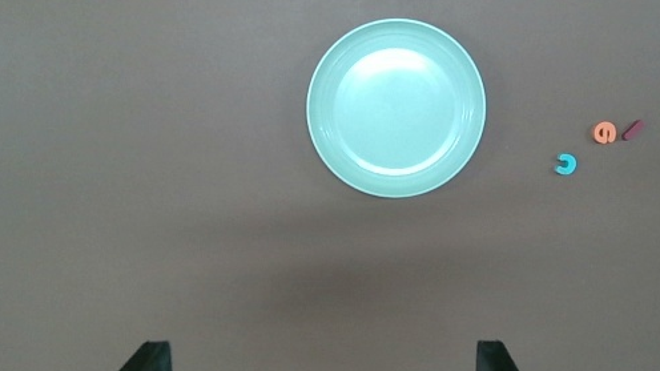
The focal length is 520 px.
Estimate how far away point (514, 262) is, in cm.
61.7
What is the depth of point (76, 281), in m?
0.61
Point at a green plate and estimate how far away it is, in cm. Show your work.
Position in the image: (397, 104)
Edges: (306, 108), (485, 108)
Size in the image = 485 - 306 = 179 px
Real size ≈ 19.7 cm
Distance = focal length * real size / size in the image = 520 * 19.7 / 179 = 57.2 cm
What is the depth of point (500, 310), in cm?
62.4
